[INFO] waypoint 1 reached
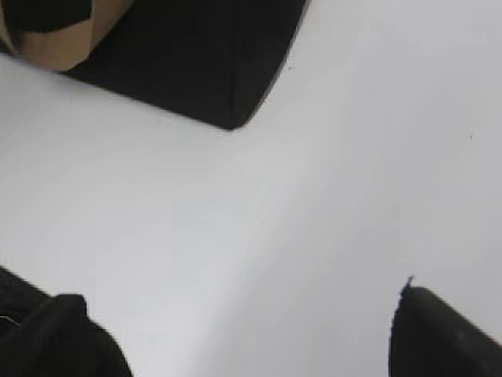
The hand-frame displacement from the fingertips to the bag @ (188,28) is 1.0 in left, 1.5 in up and 9.0 in forward.
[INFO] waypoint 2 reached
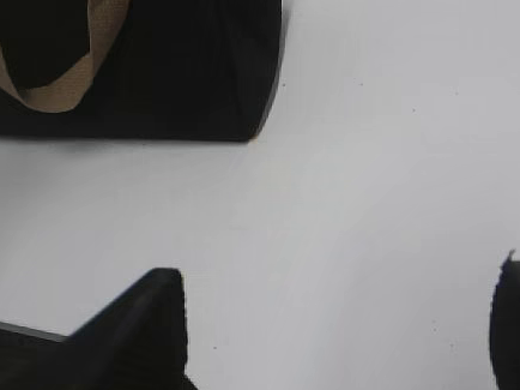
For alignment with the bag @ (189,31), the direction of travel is left.
